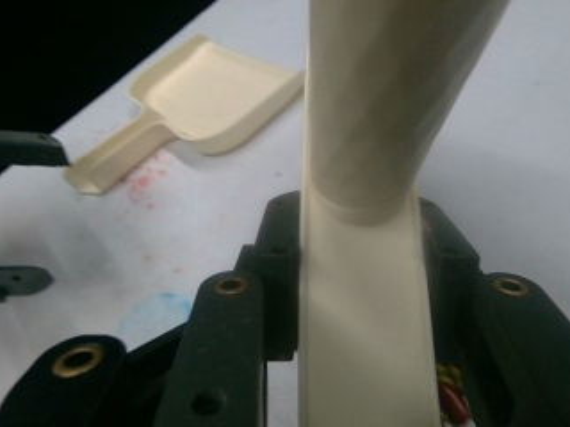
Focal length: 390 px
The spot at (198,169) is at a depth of 286 mm.
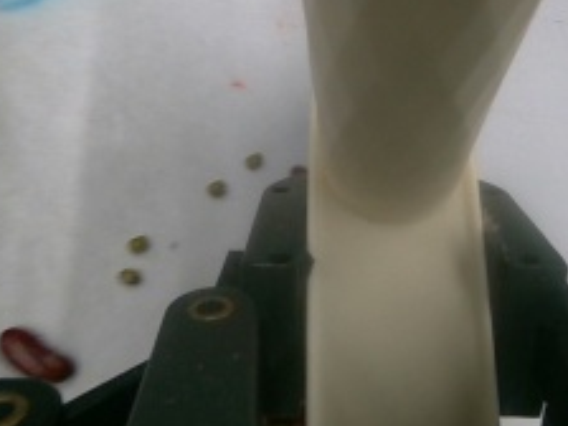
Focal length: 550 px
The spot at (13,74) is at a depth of 158 mm.
